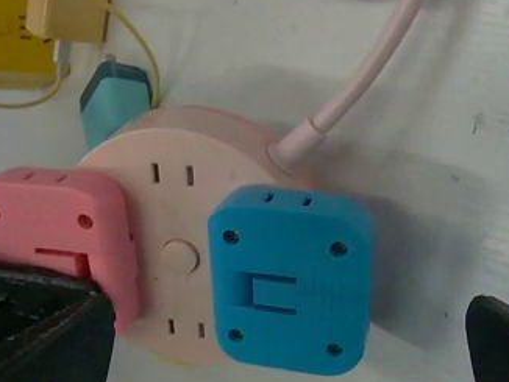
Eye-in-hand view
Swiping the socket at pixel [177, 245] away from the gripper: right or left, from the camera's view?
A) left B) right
A
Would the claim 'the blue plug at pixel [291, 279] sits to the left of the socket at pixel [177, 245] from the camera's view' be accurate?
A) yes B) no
B
